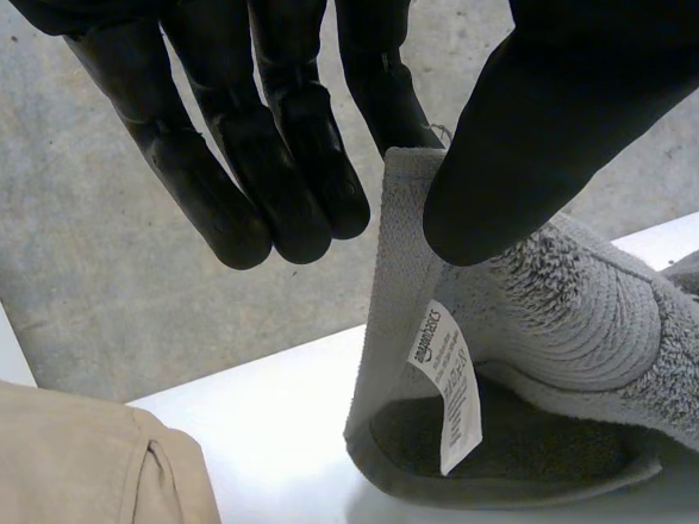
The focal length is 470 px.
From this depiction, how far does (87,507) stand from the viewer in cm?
21.6

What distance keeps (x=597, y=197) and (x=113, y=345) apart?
0.739 meters

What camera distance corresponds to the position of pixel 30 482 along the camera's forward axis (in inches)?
8.64

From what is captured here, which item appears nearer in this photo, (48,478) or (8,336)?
(48,478)

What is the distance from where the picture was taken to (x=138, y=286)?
61.7 centimetres

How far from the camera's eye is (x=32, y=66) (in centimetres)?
55.5

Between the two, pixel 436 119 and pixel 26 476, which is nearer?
pixel 26 476

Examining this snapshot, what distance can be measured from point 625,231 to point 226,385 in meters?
0.649

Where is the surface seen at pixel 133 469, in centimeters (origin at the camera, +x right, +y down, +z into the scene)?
(-12.2, 11.7, 26.2)

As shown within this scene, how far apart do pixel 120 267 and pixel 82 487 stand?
1.410 feet

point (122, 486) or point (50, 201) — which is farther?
point (50, 201)

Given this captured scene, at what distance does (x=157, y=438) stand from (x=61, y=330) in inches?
15.07

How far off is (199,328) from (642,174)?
2.340 feet

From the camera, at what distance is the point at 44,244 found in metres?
0.592

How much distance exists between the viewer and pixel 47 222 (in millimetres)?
589

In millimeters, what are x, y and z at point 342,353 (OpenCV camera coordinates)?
(-9, 118, 604)

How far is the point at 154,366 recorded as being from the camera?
2.079ft

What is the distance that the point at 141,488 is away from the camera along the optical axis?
9.80 inches

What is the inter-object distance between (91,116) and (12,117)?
3.46 inches

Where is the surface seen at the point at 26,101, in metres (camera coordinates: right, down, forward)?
(-0.387, -0.192, 0.563)

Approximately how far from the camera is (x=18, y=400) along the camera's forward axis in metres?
0.318
